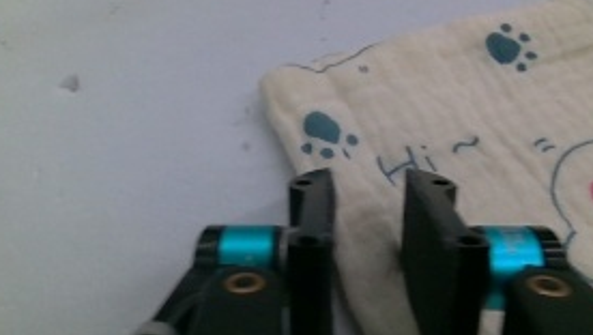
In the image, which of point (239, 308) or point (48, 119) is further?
point (48, 119)

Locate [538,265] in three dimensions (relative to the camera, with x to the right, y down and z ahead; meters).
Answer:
(0.038, 0.016, 0.071)

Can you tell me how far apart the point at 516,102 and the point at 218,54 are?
92mm

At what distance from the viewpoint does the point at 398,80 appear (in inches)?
5.51

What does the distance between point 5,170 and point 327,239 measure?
0.102 metres

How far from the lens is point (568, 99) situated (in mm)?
133

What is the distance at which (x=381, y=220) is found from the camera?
99mm

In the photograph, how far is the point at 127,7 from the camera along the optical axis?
0.163 metres

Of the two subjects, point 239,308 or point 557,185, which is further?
point 557,185

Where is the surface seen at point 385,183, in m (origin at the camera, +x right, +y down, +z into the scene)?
(0.020, 0.004, 0.105)

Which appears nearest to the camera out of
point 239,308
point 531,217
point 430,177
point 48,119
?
point 239,308

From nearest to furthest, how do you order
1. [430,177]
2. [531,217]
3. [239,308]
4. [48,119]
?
[239,308] → [430,177] → [531,217] → [48,119]

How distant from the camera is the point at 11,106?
5.60 inches

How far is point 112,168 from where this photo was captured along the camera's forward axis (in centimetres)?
12.8

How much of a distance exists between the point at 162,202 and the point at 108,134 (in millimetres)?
29

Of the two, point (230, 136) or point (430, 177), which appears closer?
point (430, 177)

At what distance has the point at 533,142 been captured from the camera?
126 mm

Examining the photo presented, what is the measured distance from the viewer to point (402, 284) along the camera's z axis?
0.091m

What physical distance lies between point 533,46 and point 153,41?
0.397 feet

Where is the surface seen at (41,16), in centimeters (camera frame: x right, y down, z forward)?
(-8.5, -5.1, 16.3)

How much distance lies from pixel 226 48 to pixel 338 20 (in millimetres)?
38

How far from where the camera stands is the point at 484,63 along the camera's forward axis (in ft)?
0.467
